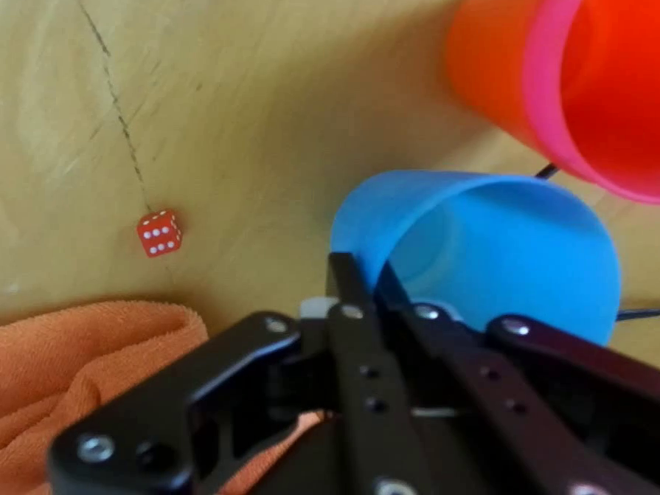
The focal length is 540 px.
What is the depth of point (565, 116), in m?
0.220
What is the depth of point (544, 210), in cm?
17.4
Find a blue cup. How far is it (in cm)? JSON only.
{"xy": [526, 243], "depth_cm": 18.6}
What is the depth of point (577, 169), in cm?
14.3
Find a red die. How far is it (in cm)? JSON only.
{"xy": [160, 234], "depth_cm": 23.2}
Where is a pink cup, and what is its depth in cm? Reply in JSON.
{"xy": [545, 82], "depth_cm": 14.0}
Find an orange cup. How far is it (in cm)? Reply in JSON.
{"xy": [483, 52], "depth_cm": 18.2}
